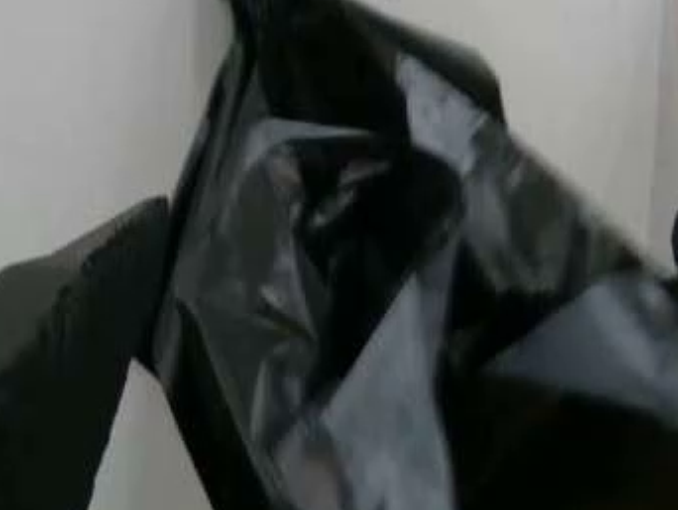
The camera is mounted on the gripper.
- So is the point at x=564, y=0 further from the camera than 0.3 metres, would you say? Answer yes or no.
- Yes.
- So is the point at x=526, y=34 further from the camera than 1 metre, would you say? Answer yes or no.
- No.
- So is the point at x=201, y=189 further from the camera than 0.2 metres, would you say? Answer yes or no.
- Yes.
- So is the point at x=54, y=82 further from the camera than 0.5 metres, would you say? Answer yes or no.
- No.
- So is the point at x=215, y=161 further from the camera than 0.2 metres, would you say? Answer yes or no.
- Yes.
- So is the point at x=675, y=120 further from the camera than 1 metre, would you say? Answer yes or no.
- No.
